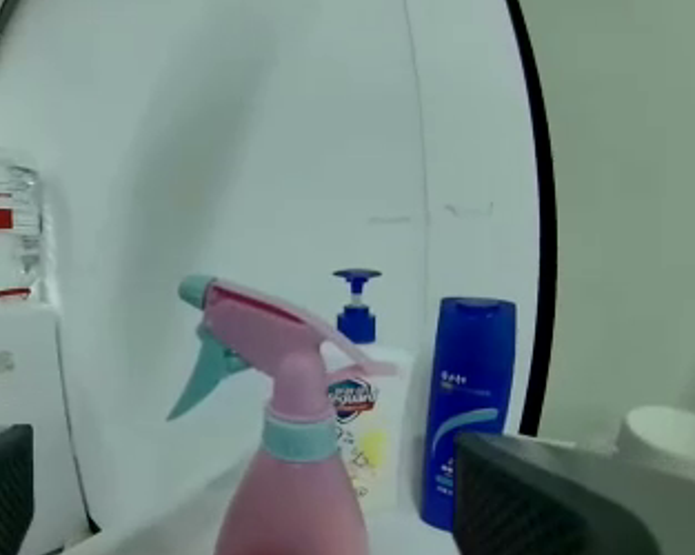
- depth of the blue bottle @ column 471, row 409
- 0.223 m.
- How far back from the lens is the spot at column 85, row 283?
- 0.596 m.
- quick check: the spot at column 427, row 176 or the white pump bottle @ column 369, row 420 closer to cam?
- The white pump bottle @ column 369, row 420.
- In the actual world, the blue bottle @ column 471, row 409 is how far from the spot at column 14, row 478?
- 0.244 m.
- From where this photo was taken, how far away is the spot at column 29, row 285?
- 0.661 m.
- Estimate how far from the lens the spot at column 438, row 74 is.
- 0.293 m.
- Do you think the spot at column 14, row 478 or the spot at column 491, row 407 is closer to the camera?
- The spot at column 14, row 478.
